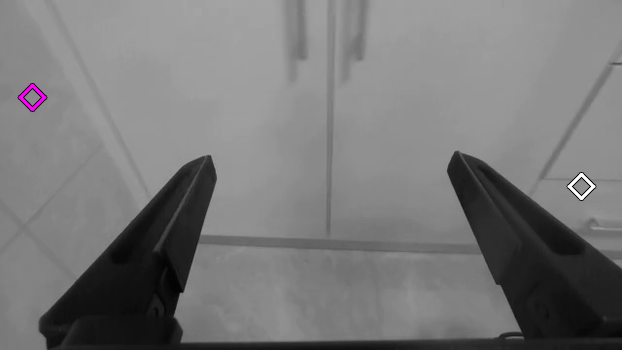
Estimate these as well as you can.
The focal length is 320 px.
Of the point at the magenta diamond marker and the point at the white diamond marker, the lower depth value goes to the point at the magenta diamond marker.
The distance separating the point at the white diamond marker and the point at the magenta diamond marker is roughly 95.3 centimeters.
